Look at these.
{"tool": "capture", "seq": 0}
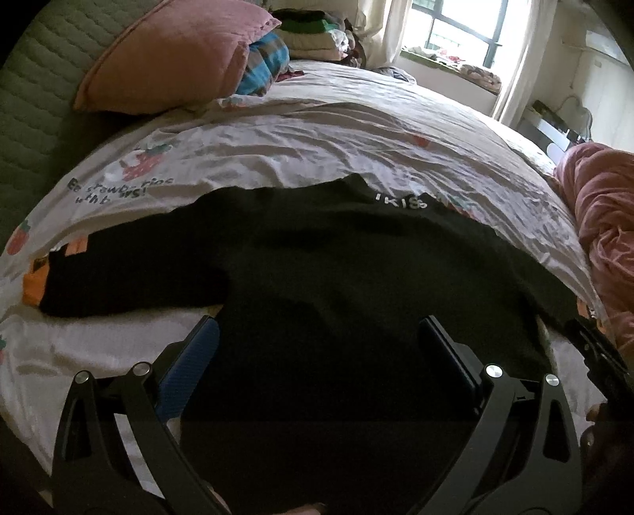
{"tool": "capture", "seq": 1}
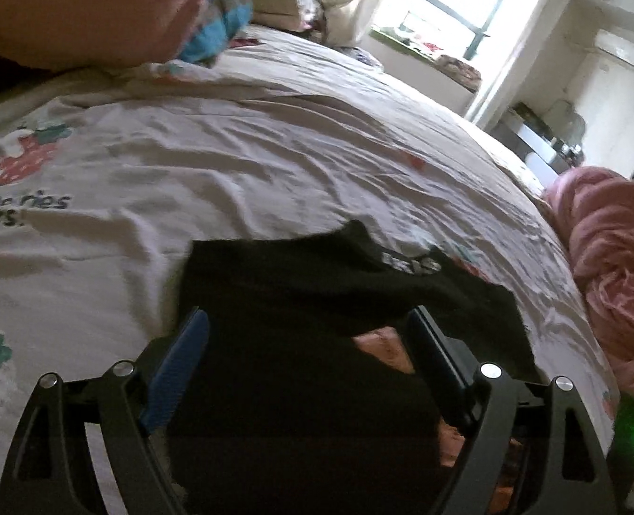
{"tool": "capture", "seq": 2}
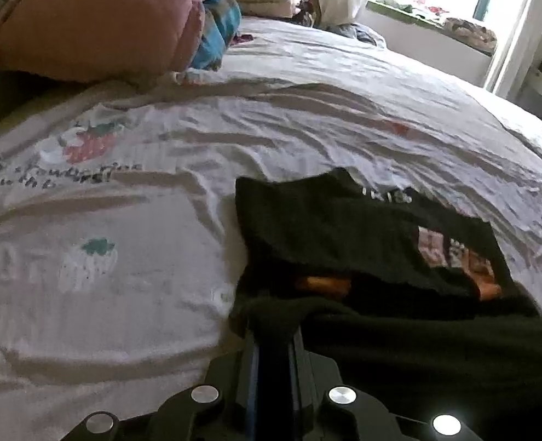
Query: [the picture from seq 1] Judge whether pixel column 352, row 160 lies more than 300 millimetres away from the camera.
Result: Yes.
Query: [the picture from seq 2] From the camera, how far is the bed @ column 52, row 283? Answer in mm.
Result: 280 millimetres.
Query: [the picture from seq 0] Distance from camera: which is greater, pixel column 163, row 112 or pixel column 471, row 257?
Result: Pixel column 163, row 112.
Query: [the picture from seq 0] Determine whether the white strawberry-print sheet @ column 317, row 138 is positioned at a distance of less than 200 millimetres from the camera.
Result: No.
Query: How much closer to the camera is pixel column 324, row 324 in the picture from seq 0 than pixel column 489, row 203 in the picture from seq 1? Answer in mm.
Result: 329 millimetres.
